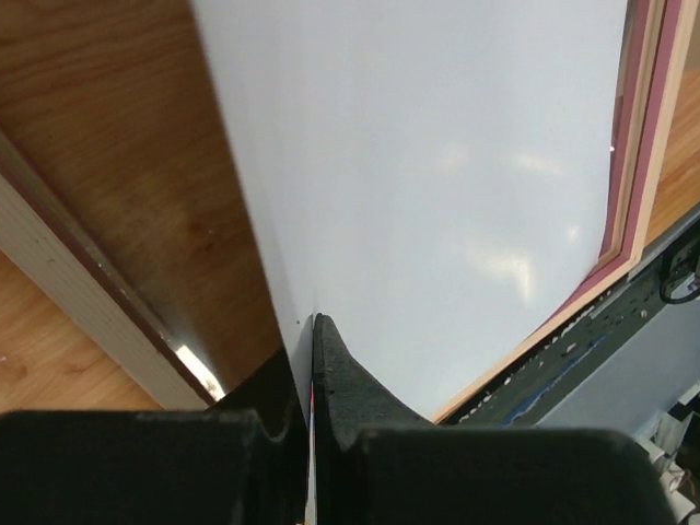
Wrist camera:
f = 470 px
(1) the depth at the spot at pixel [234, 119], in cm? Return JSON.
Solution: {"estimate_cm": 16.8}
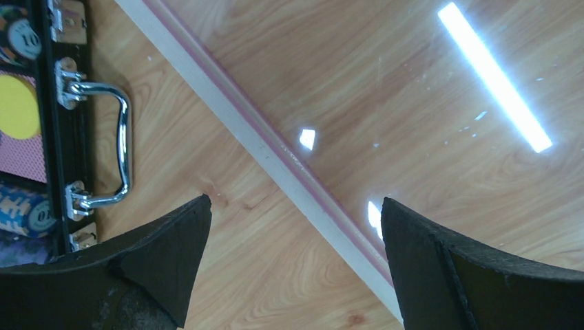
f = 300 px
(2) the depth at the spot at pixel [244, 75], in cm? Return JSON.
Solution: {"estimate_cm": 21.8}
